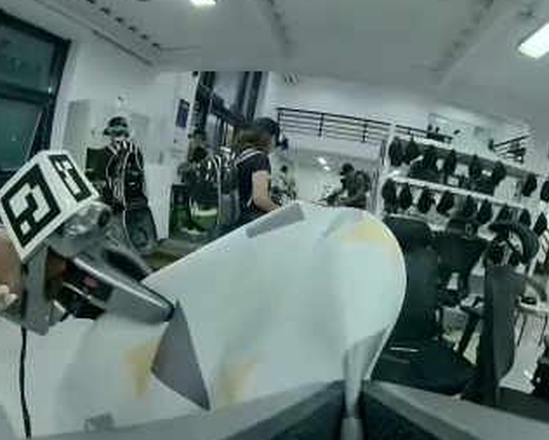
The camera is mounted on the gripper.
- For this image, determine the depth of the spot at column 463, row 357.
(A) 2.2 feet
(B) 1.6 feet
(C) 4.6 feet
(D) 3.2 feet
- (D)
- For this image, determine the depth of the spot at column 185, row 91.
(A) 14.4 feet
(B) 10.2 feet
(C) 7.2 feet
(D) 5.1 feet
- (A)
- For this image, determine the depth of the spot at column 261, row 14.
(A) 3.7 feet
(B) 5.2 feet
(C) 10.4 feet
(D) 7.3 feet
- (D)
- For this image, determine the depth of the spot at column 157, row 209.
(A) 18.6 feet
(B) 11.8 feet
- (B)
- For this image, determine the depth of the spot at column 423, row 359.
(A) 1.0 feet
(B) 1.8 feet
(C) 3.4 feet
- (C)
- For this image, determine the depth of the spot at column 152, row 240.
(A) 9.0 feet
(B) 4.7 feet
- (A)
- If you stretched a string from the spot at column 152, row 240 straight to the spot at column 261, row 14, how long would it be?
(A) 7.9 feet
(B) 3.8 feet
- (A)
